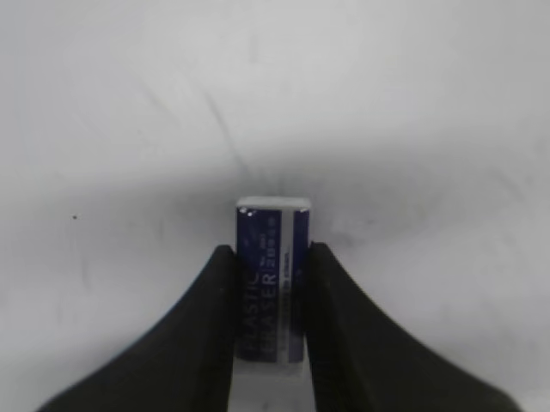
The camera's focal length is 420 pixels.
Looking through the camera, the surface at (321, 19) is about 4.8 inches away.
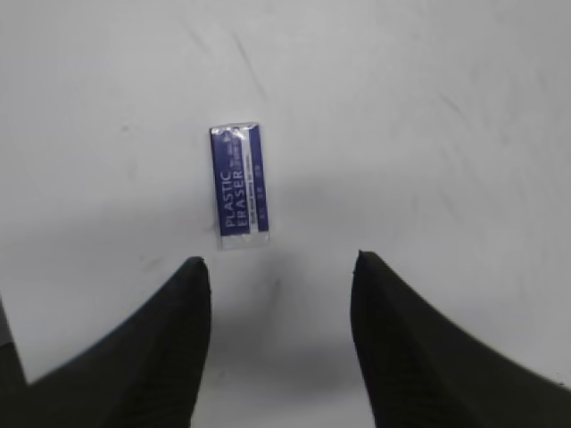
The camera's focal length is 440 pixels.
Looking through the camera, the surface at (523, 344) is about 7.9 inches away.
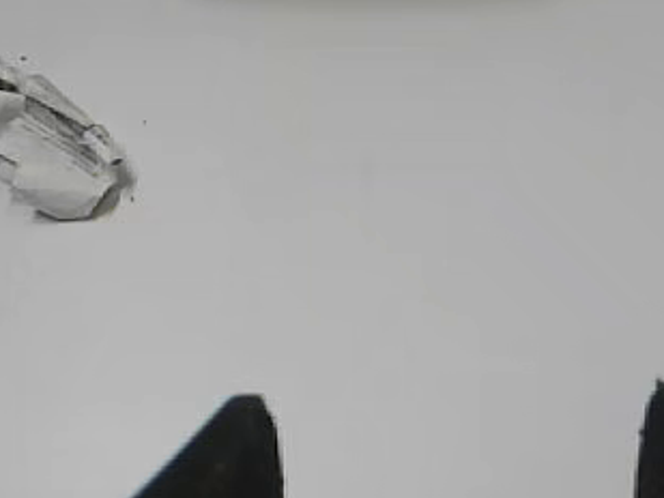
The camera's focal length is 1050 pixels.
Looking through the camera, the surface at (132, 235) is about 17.4 inches away.
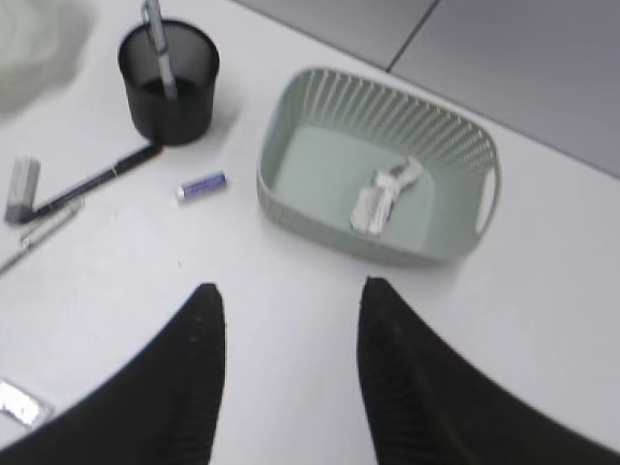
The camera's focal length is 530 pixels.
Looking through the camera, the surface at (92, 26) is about 20.8 inches away.
